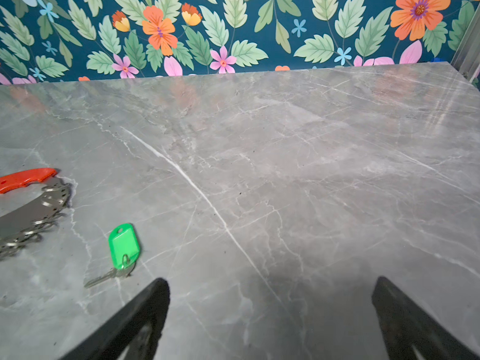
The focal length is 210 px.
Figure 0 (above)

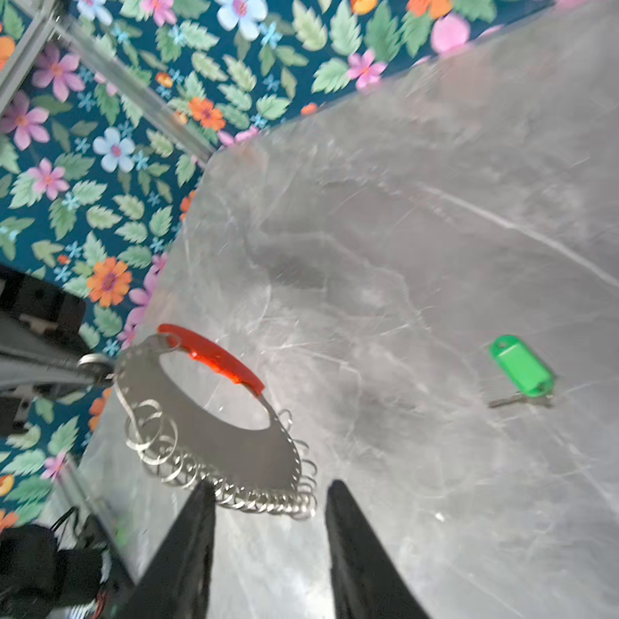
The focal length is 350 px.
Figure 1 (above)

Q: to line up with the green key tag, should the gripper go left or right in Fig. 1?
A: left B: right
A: B: right
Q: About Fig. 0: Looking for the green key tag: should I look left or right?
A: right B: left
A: B: left
